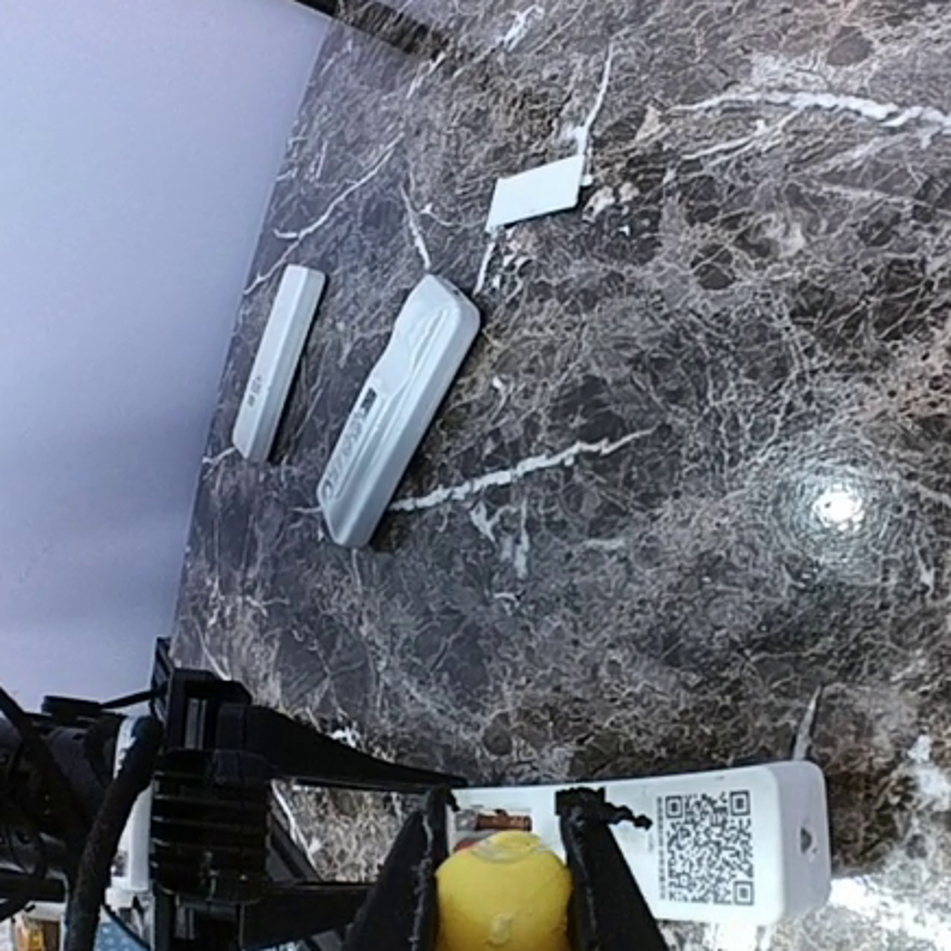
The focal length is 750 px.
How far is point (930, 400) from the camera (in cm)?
15.7
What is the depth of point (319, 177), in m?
0.56
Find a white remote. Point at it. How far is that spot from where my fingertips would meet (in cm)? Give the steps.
Where the fingertips would meet: at (505, 843), depth ~ 9.4 cm
White remote: at (302, 286), depth ~ 48.1 cm
Ahead = object depth - fingertip depth = 48.1 - 9.4 = 38.7 cm
Right of the fingertips ~ -13.5 cm
Down from the fingertips ~ -17.1 cm
Distance = sqrt(ahead**2 + right**2 + down**2) = sqrt(38.7**2 + (-13.5)**2 + (-17.1)**2) = 44.4 cm
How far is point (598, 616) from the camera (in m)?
0.23
